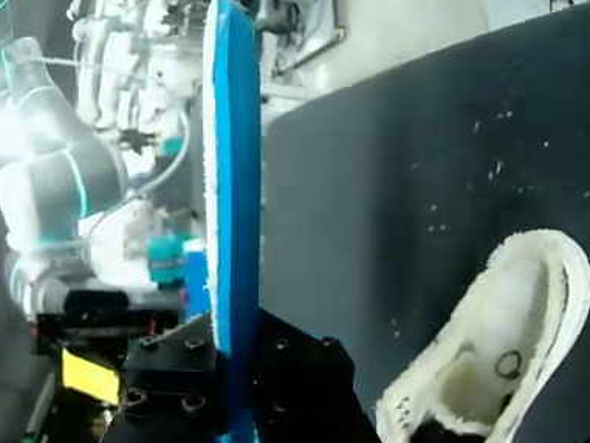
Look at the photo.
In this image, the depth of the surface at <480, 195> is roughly 23cm.
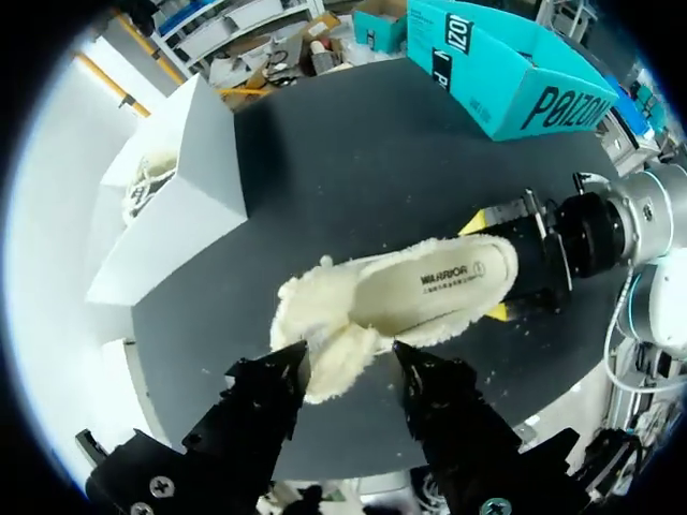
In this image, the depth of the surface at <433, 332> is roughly 20cm.
